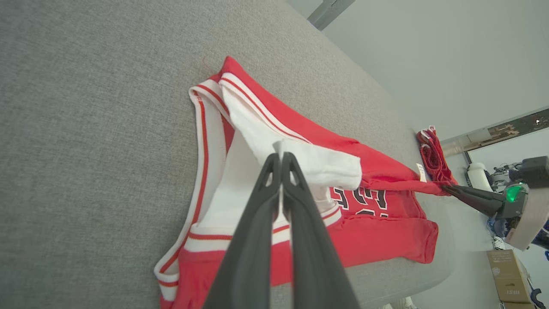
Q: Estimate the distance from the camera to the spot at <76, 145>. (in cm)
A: About 12.7 cm.
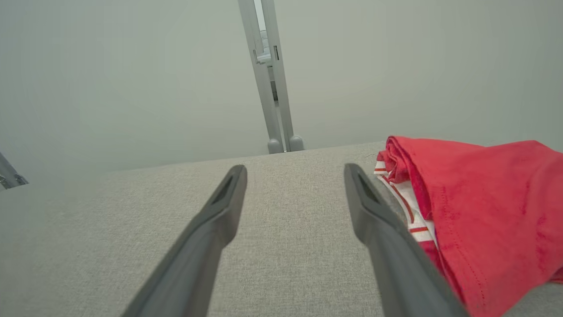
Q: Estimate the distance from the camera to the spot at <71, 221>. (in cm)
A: About 35.9 cm.
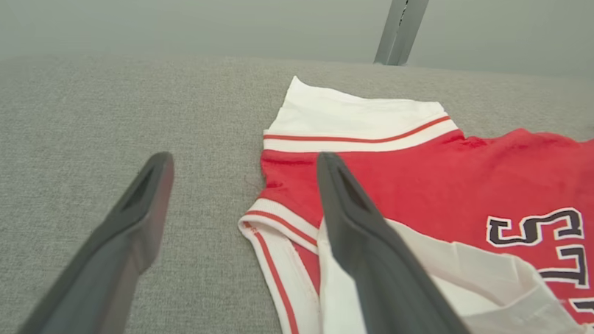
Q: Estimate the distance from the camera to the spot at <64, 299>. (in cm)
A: About 5.9 cm.
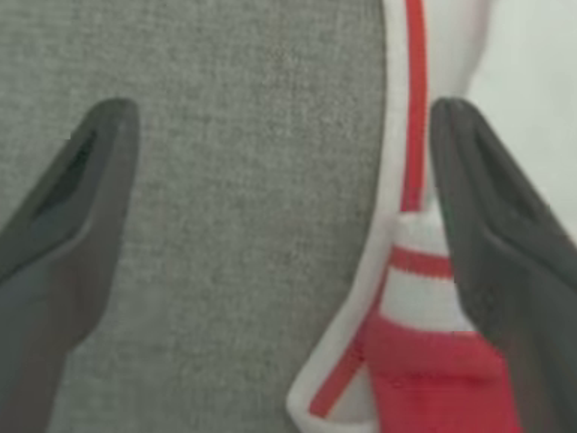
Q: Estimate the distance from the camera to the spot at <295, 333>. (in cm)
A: About 13.9 cm.
